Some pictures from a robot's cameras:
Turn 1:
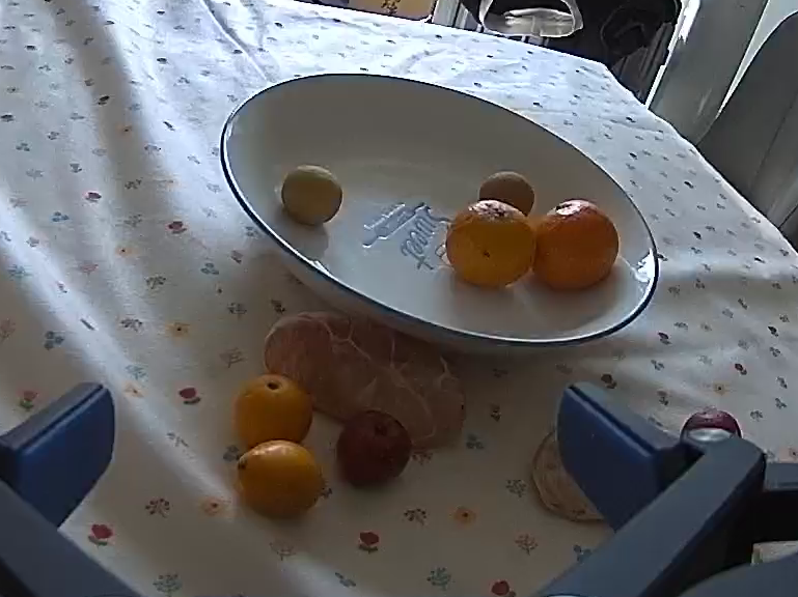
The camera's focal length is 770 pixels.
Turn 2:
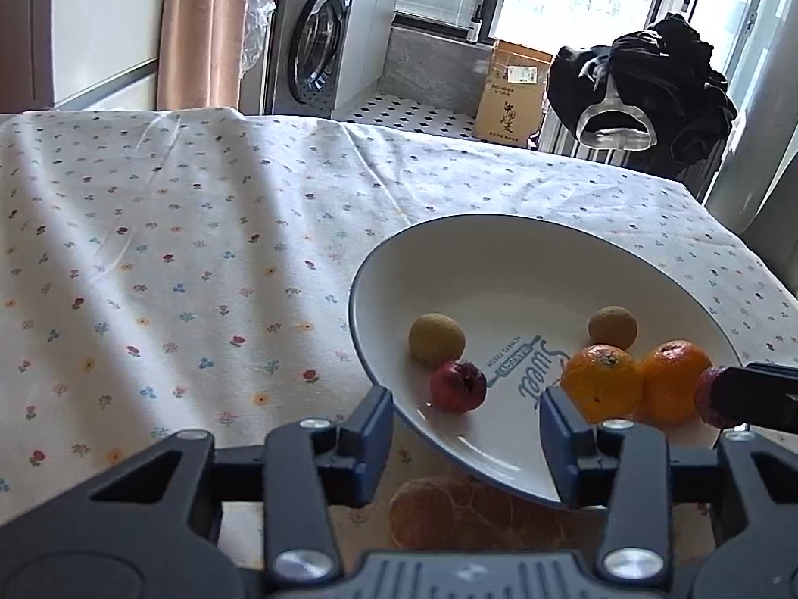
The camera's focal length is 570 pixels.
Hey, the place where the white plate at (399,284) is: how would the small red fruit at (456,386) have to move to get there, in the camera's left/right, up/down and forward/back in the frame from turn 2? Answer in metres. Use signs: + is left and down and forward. (0.030, -0.044, 0.046)
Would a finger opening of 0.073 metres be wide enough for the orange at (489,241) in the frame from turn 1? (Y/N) Y
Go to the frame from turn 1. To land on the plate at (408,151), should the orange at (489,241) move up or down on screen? up
